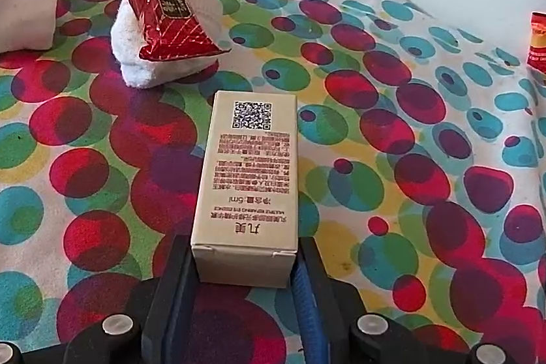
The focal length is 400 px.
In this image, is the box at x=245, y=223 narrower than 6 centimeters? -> Yes
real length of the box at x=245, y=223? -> 6.4 centimeters
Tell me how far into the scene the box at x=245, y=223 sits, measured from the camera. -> 10.8 centimeters
